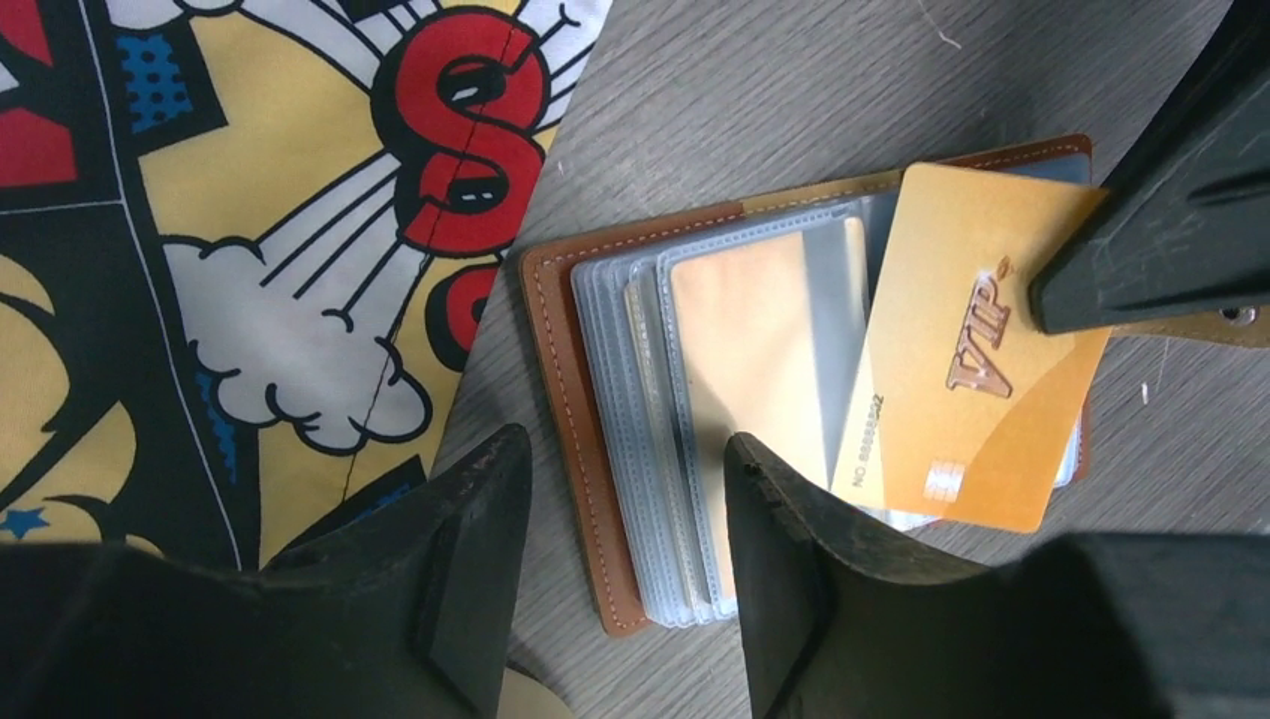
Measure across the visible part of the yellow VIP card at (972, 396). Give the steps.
Real span ~ 8.3 cm
Edge pixels: (944, 517), (1023, 178)
Span in pixels = sqrt((1023 - 944)**2 + (517 - 178)**2) = 348 px
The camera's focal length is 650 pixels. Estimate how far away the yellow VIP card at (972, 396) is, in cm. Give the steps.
Distance = focal length * real span / span in pixels = 650 * 8.3 / 348 = 15.5 cm
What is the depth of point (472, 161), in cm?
13.5
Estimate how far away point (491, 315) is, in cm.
14.7
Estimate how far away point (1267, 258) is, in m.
0.13
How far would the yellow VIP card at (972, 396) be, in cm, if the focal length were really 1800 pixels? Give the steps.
Distance = focal length * real span / span in pixels = 1800 * 8.3 / 348 = 42.9 cm
